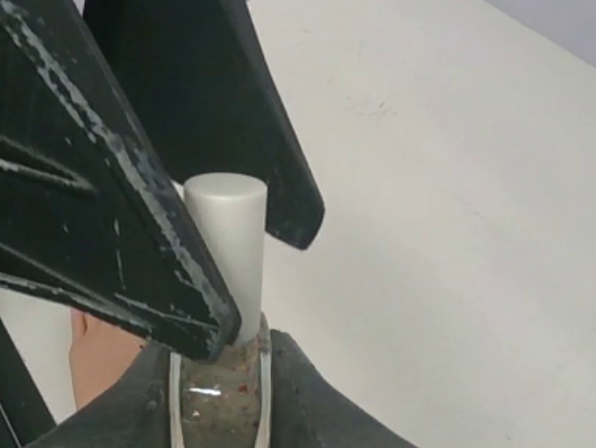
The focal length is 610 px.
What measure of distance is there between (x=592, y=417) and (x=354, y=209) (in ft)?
0.919

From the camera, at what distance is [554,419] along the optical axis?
511mm

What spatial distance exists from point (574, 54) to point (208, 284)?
2.528ft

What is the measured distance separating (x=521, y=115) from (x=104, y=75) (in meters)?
0.683

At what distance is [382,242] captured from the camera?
0.613 metres

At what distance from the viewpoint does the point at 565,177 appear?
659 mm

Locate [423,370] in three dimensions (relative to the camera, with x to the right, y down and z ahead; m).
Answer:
(0.107, 0.127, 0.534)

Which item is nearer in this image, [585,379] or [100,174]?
[100,174]

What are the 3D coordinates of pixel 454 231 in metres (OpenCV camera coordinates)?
(0.151, 0.008, 0.620)

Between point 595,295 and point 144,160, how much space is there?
1.864 ft

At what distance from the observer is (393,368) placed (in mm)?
534

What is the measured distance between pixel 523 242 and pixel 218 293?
1.828 ft

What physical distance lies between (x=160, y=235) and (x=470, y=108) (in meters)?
0.667

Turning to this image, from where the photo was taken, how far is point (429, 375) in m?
0.532

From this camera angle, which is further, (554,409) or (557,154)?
(557,154)

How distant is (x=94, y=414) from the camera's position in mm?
88

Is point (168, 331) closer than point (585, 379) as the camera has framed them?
Yes

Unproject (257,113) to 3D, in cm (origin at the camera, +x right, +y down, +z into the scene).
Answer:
(-1.0, -2.7, 15.1)

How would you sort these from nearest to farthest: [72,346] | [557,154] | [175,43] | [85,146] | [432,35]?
[85,146]
[175,43]
[72,346]
[557,154]
[432,35]

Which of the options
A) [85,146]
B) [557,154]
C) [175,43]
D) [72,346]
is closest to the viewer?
[85,146]

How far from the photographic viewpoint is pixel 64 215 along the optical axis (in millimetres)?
104

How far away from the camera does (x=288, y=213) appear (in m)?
0.158

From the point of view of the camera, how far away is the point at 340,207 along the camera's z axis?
0.638 metres
